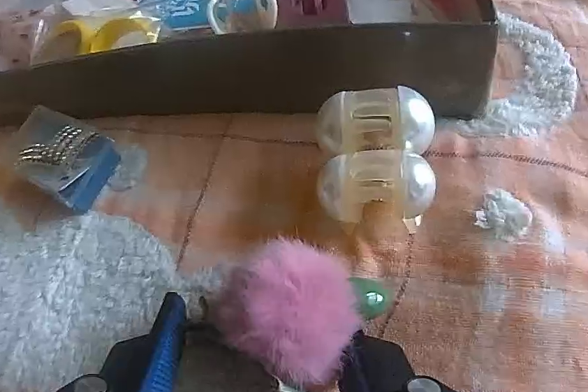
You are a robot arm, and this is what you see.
Pushing the pink pom-pom to the shallow dark box seen at (281, 70) moves it, in depth from the camera, farther
Considering only the image's vertical axis, the way the shallow dark box seen at (281, 70) lies from the pink pom-pom is up.
